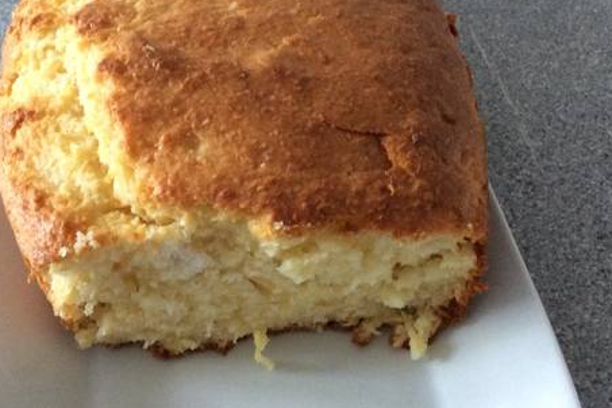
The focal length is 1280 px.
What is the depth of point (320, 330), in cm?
34.7
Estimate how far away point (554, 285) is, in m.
0.362
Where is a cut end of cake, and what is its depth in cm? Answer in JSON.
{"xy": [258, 284], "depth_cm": 33.4}
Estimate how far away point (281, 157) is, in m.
0.323
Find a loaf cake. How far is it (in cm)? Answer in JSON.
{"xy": [237, 115], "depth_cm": 32.8}
